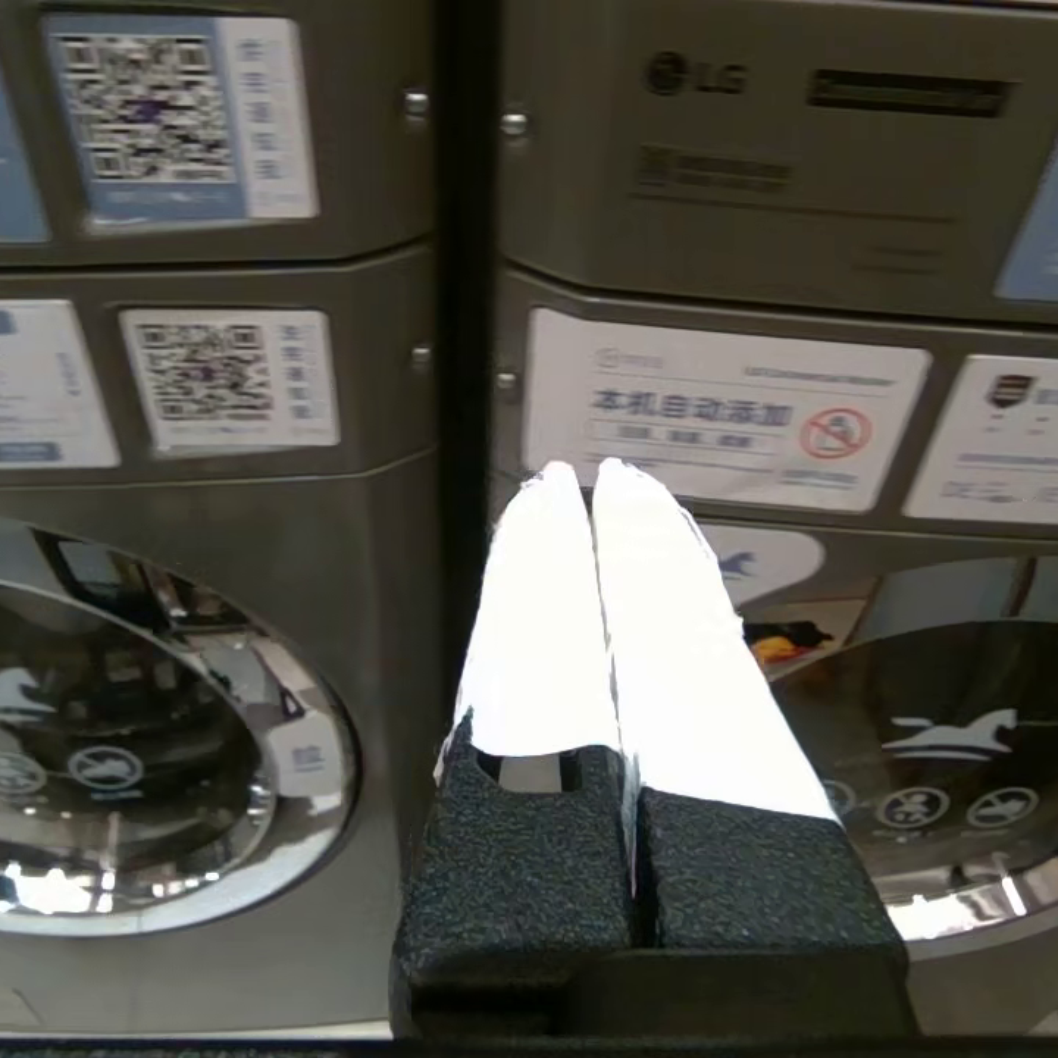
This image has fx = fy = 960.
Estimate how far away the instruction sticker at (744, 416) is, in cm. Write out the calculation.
Real size ≈ 19.5 cm
Edge pixels: (529, 393), (901, 433)
Apparent size = √((901 − 529)² + (433 − 393)²) = 374 px
Distance = focal length × real size ÷ apparent size = 960 × 19.5 ÷ 374 = 50.1 cm
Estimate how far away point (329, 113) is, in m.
0.418
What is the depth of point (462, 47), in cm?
43.3
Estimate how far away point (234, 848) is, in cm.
84.8
